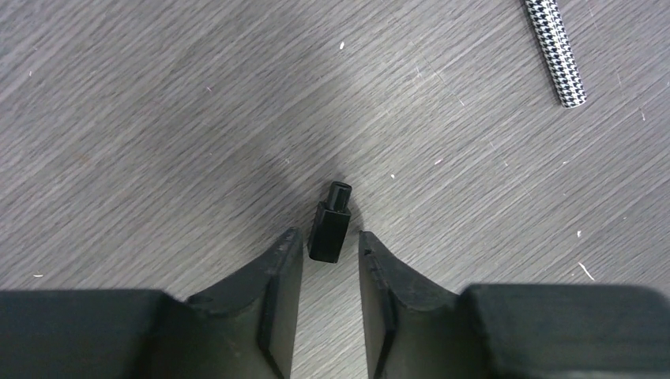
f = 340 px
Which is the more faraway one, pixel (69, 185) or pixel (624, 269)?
pixel (624, 269)
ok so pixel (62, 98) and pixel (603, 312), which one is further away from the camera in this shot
pixel (62, 98)
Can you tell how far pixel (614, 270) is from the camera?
0.186 meters
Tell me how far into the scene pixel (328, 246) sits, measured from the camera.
0.145 meters
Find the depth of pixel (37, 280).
0.139 meters
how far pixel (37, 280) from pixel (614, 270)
0.281 meters
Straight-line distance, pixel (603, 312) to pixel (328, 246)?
0.117 meters
